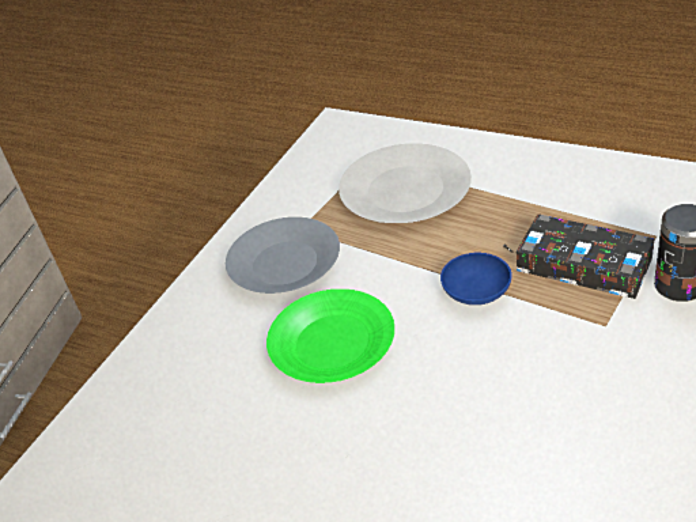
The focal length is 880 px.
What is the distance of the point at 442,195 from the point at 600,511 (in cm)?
60.3

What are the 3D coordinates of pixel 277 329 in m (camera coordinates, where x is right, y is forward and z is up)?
(-0.096, 1.218, -0.094)

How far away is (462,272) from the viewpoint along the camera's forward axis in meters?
1.260

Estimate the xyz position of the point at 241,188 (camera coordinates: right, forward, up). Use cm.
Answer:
(-32.1, 268.4, 22.0)

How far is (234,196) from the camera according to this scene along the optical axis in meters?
2.657

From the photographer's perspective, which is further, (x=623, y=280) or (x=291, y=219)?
(x=291, y=219)

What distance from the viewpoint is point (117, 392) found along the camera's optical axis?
3.921 ft

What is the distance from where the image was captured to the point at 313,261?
1334 millimetres

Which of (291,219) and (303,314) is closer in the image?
(303,314)

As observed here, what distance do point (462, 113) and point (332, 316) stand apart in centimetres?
172.3

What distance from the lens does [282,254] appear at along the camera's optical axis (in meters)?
1.356

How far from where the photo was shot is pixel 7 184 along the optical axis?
2.007m

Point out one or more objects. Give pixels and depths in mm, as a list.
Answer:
- plate (282,254): 1356 mm
- bowl (476,277): 1253 mm
- can (684,252): 1108 mm

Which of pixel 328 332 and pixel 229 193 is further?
pixel 229 193

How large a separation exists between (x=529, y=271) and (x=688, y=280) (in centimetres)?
21.6

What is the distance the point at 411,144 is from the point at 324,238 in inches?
10.37

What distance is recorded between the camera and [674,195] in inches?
52.63

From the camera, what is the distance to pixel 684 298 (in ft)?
3.803
